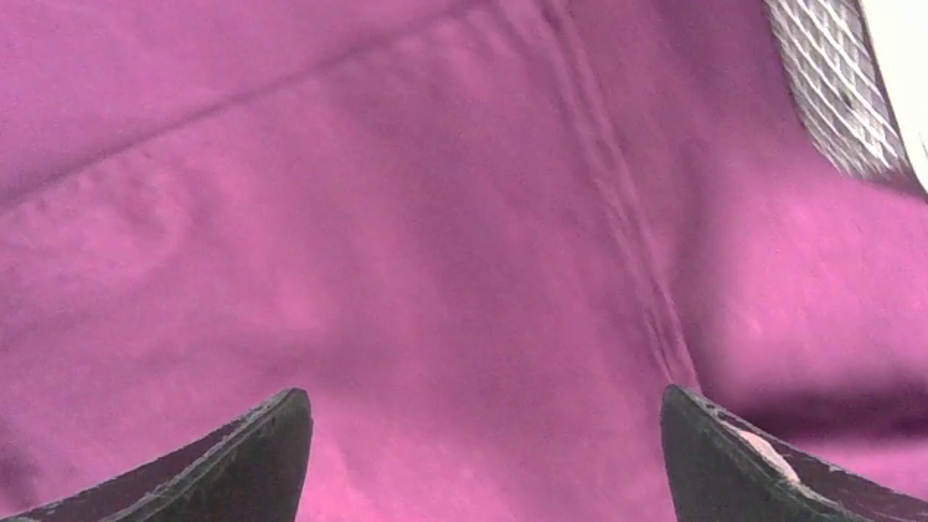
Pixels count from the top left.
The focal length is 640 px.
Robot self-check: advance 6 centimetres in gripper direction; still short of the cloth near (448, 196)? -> Yep
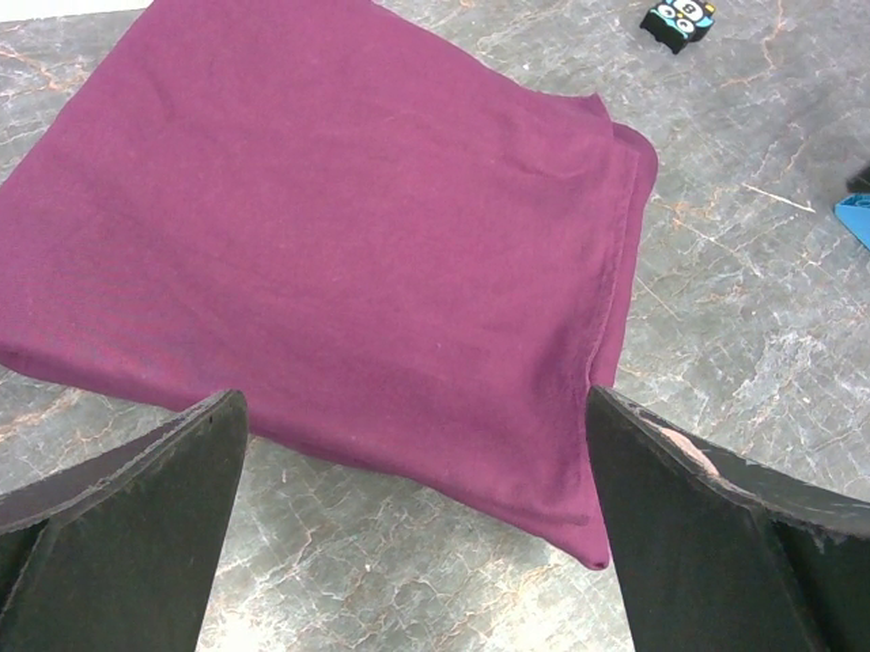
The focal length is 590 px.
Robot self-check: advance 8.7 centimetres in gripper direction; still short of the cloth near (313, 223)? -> Yep
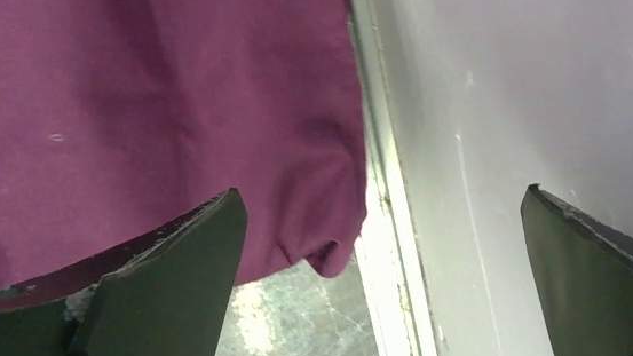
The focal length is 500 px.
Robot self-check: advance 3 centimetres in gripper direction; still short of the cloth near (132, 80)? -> Yep
